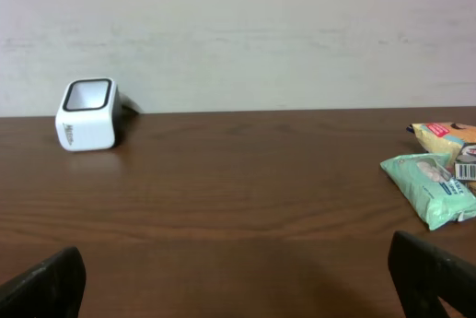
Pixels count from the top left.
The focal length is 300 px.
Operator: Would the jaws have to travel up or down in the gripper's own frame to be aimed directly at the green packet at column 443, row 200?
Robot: Down
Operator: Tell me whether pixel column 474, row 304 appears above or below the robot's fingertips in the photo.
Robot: Below
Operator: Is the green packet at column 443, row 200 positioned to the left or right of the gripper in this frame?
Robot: Right
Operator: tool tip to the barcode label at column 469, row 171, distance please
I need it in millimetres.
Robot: 355 mm
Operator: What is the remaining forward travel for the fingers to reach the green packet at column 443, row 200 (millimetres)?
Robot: 203 mm
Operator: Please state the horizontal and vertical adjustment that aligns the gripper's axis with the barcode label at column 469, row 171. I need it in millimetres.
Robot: Right by 265 mm and down by 80 mm
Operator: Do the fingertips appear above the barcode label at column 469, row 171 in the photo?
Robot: No
